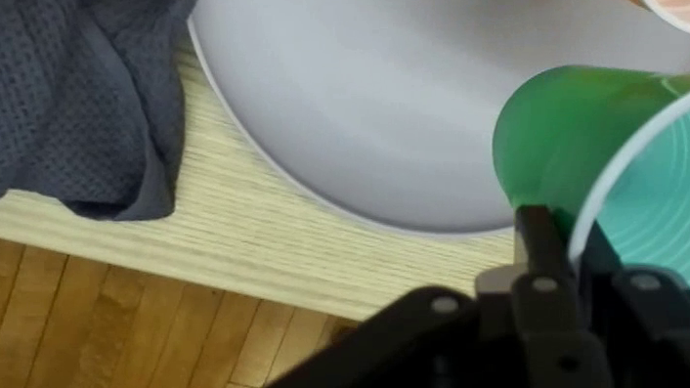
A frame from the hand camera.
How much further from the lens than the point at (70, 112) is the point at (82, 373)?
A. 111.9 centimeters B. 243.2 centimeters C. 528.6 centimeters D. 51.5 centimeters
A. 111.9 centimeters
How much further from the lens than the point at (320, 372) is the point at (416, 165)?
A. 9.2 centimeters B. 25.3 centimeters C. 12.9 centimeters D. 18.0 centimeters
B. 25.3 centimeters
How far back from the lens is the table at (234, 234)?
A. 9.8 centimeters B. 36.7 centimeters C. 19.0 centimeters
B. 36.7 centimeters
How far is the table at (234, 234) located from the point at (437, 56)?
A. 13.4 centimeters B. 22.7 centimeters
A. 13.4 centimeters
